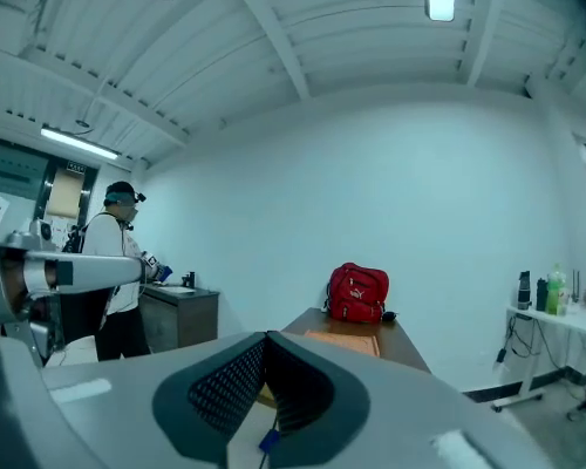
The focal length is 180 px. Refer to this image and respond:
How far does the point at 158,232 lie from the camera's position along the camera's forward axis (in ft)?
6.547

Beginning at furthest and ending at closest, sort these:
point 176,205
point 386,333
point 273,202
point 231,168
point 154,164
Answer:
point 154,164, point 176,205, point 231,168, point 273,202, point 386,333

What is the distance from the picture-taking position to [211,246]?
5.334ft

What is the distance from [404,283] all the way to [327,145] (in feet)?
3.864

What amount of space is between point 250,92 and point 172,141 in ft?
4.133

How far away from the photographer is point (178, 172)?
80.68 inches

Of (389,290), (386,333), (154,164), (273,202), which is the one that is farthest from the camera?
(154,164)

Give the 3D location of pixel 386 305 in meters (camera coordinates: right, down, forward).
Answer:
(0.627, 0.455, 1.072)

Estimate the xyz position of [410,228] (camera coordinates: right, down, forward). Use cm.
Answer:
(79.4, -5.3, 111.0)

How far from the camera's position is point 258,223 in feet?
4.895

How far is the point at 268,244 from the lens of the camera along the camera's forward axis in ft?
4.681

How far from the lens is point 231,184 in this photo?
167.1 cm

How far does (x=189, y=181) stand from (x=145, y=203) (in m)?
1.134

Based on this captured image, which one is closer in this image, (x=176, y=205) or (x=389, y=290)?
(x=389, y=290)

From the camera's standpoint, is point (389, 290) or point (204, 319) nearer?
point (389, 290)

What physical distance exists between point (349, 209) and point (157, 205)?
2.498 meters

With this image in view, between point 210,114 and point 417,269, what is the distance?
8.567 feet

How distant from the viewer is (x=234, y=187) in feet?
5.413

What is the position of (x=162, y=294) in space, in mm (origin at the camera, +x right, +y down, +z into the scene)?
(-1073, 492, 1175)

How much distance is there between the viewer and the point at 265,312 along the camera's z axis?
133.1 centimetres

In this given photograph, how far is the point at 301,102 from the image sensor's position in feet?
5.193

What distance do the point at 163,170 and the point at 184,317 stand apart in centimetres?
229.6

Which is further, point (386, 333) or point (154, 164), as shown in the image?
point (154, 164)
